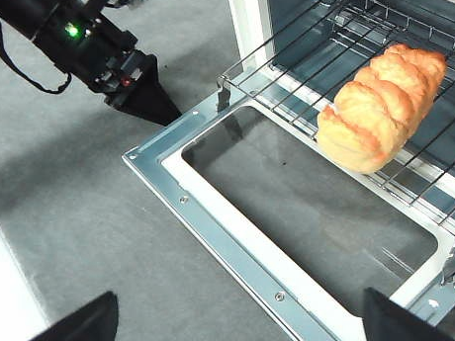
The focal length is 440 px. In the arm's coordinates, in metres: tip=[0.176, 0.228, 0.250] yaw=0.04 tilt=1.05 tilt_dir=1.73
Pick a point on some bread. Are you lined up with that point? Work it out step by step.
Bread: at (380, 109)
Going straight down, the gripper lands: below the picture
Error right in the picture ≈ 0.073 m
Error up in the picture ≈ 0.177 m
Picture right, in the arm's axes = (cos(yaw), sin(yaw)) = (cos(0.04), sin(0.04)) = (0.999, 0.040)
Picture up, in the arm's axes = (-sin(yaw), cos(yaw)) = (-0.040, 0.999)
Move = error right · picture right + error up · picture up = 0.073 · (0.999, 0.040) + 0.177 · (-0.040, 0.999) = (0.066, 0.180) m
New position = tip + move = (0.176, 0.228) + (0.066, 0.180) = (0.242, 0.408) m
Length of the move = √(0.066² + 0.180²) = 0.192 m
Lined up (within 0.02 m)? 0.192 ≥ 0.02, so no
